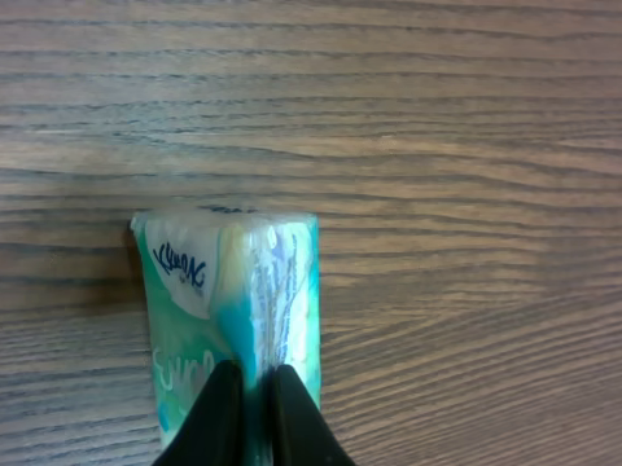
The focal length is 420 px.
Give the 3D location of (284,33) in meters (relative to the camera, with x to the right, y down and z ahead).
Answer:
(-0.010, -0.071, 0.147)

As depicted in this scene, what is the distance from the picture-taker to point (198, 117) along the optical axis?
13.6 cm

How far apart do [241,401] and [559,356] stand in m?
0.183

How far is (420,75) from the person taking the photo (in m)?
0.171

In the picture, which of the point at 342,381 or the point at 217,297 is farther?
the point at 342,381

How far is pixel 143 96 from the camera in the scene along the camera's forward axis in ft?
0.420

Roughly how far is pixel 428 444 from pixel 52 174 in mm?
176

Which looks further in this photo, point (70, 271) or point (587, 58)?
point (587, 58)

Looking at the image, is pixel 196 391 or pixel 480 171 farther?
pixel 480 171

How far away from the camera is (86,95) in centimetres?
12.1

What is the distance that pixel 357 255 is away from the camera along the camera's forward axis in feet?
0.533

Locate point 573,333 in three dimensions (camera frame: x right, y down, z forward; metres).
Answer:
(0.125, 0.048, 0.213)

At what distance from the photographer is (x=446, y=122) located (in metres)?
0.177

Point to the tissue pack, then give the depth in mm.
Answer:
(227,291), 90 mm

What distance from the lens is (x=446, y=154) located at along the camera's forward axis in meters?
0.178

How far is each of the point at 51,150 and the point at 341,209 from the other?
99mm

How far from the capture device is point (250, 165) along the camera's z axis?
14.4 cm

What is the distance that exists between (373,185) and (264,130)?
0.048m
